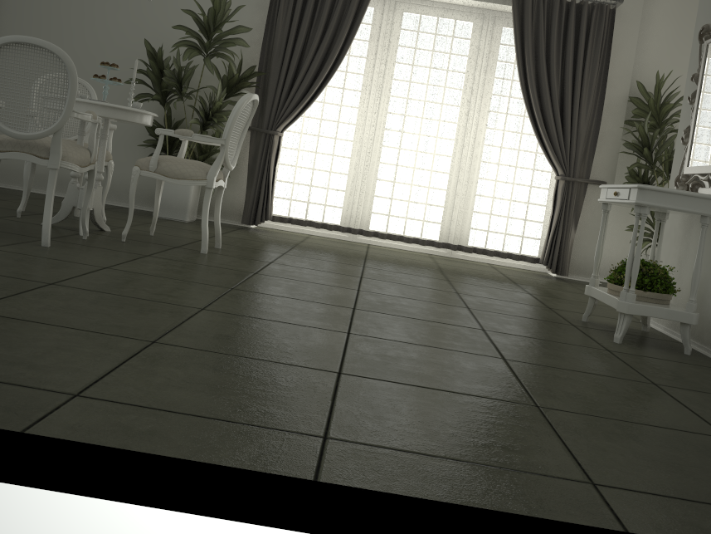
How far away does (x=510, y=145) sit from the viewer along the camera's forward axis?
6.88 metres

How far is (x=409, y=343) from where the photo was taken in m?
2.92

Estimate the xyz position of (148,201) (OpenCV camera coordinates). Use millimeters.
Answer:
(-2025, -642, 7152)

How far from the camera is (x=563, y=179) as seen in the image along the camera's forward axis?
6645 mm

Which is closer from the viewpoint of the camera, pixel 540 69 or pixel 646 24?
pixel 540 69

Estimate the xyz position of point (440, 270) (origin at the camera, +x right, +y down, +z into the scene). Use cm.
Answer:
(68, 2, 593)

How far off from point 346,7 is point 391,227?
2125 millimetres

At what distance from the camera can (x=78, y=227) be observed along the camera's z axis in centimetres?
494

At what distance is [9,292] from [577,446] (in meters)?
1.99

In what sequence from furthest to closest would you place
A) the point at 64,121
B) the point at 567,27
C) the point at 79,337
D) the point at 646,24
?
1. the point at 646,24
2. the point at 567,27
3. the point at 64,121
4. the point at 79,337

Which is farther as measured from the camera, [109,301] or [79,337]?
[109,301]

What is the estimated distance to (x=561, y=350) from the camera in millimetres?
3296

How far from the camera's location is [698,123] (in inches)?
162

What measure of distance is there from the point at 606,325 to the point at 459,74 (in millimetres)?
3412

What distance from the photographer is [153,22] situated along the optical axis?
696cm

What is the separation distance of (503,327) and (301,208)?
12.2 feet

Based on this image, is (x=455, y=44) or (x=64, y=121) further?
(x=455, y=44)

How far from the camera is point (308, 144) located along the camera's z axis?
23.0 feet

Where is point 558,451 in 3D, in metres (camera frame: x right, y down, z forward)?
(0.51, 0.46, 1.90)

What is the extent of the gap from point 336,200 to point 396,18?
1.85 m

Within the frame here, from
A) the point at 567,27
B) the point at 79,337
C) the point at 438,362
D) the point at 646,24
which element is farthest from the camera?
the point at 646,24

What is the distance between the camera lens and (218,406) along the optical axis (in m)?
1.82

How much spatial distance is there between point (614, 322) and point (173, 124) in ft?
14.0
